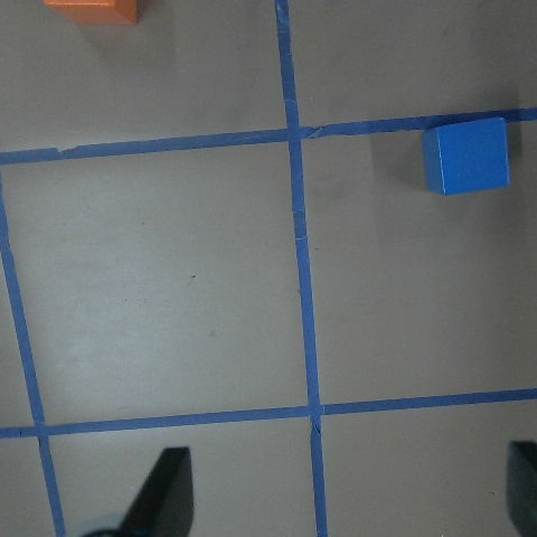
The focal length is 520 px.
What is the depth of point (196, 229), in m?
0.432
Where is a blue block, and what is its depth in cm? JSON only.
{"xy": [465, 153], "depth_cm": 37.4}
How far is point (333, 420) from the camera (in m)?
0.466
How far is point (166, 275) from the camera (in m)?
0.440
